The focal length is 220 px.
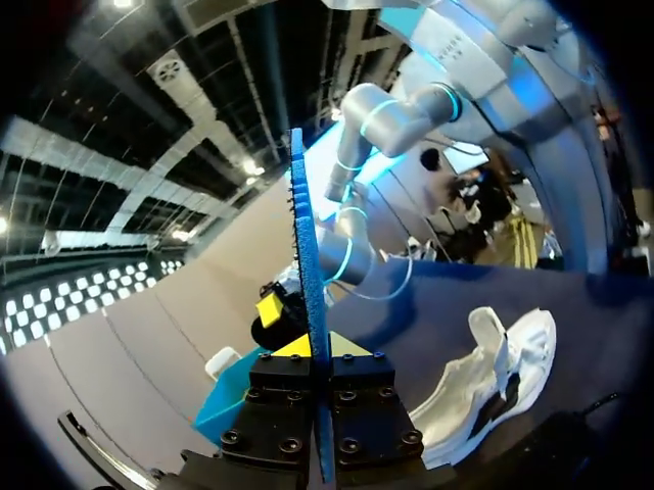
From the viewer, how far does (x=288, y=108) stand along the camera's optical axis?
16.471 feet

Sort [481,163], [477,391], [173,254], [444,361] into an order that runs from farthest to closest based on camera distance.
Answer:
[173,254] > [481,163] > [444,361] > [477,391]

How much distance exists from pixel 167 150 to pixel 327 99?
475.3 cm

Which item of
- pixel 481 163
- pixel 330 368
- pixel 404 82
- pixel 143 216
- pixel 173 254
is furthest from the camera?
pixel 173 254

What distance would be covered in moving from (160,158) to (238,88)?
8.054 ft

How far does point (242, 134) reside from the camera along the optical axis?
4.867 meters

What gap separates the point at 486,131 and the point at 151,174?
601.7 cm

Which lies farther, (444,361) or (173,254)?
(173,254)

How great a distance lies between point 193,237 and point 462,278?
25.835 feet

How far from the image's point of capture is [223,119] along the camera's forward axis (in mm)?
4103

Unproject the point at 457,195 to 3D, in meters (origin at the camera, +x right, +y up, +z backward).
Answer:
(1.277, 0.528, -1.765)

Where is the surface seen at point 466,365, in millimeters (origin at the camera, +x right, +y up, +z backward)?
(172, -141, -193)

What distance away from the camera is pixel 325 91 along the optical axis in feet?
16.657

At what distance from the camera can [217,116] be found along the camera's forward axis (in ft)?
12.820

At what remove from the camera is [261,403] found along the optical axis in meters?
0.062

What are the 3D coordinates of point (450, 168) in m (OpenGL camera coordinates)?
(1.550, 1.007, -2.225)

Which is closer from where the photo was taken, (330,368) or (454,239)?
(330,368)

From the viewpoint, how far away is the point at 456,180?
5.587ft

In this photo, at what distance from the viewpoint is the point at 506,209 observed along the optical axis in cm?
179.1

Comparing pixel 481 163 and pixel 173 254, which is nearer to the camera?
pixel 481 163

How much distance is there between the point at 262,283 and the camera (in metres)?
2.564

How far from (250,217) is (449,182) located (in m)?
2.193

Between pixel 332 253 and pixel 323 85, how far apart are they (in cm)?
641.2
